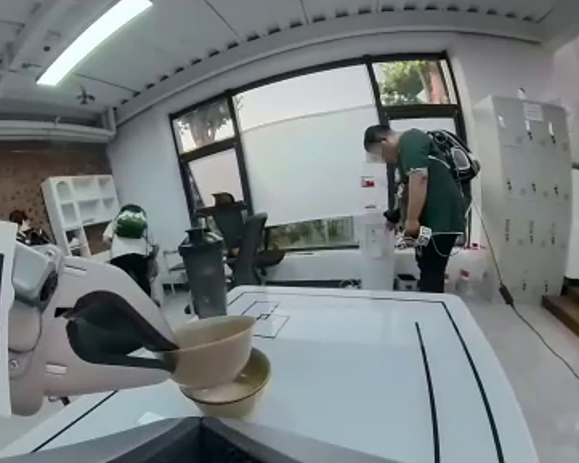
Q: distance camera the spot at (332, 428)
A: About 22.4 centimetres
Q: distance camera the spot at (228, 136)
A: About 316.9 centimetres
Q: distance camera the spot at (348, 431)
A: About 21.9 centimetres
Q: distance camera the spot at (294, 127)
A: About 304.8 centimetres
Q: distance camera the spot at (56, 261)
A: About 10.2 centimetres
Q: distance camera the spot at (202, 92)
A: About 298.6 centimetres
